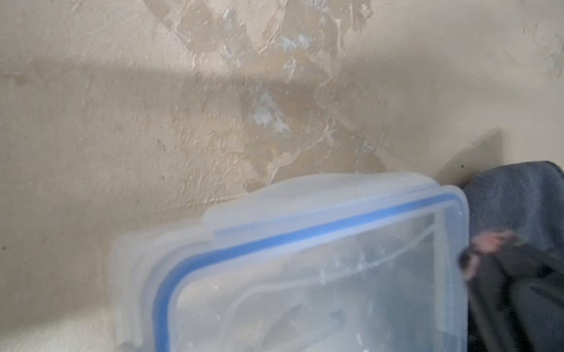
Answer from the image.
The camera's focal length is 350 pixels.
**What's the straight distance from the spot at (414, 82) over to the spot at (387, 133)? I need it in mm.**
39 millimeters.

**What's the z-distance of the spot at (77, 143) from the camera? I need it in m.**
0.102 meters.

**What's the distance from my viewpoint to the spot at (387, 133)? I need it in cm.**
21.0 centimeters.

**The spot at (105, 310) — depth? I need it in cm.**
10.7 centimeters.

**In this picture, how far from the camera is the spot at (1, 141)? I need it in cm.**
8.8 centimeters.

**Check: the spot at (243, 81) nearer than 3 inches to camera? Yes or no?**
No.

